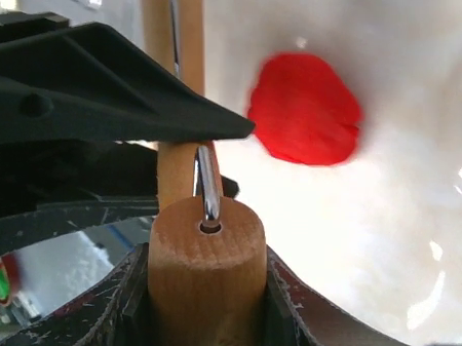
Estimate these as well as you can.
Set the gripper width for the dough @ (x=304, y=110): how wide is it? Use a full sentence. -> The physical width of the dough @ (x=304, y=110) comes out to 2.4 in.
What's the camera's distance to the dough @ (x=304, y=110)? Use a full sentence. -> From the viewpoint of this photo, the dough @ (x=304, y=110) is 8.8 in away.
